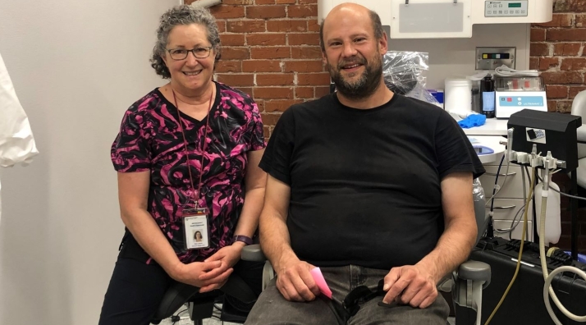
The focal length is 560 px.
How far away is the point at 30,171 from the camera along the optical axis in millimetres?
1773

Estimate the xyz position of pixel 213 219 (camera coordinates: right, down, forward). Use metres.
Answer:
(-0.24, 0.17, 1.72)

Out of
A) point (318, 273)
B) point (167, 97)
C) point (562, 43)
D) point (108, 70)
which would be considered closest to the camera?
point (318, 273)

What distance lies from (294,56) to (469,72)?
946 millimetres

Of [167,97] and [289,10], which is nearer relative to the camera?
[167,97]

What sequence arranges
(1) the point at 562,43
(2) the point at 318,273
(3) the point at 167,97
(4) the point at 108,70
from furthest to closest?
(1) the point at 562,43 > (4) the point at 108,70 > (3) the point at 167,97 > (2) the point at 318,273

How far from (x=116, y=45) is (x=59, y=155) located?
635 mm

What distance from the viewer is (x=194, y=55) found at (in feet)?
5.63

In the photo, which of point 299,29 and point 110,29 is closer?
point 110,29

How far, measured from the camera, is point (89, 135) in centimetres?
216

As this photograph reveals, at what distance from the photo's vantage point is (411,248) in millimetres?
1506

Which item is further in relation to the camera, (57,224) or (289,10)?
(289,10)

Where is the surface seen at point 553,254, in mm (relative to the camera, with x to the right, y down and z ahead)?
(872, 306, 1860)

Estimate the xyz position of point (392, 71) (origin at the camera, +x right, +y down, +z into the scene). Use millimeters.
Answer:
(443, -402, 2489)

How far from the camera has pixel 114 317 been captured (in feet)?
5.17

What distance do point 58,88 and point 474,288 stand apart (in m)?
1.48

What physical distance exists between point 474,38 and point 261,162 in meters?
1.67

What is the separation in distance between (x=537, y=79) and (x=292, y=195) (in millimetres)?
1677

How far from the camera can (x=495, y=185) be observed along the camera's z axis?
2.33 metres

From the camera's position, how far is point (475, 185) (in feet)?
6.82

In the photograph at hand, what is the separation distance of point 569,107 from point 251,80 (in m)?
1.73

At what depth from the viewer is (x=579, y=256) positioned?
2.13 metres

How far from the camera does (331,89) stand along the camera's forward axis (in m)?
2.48
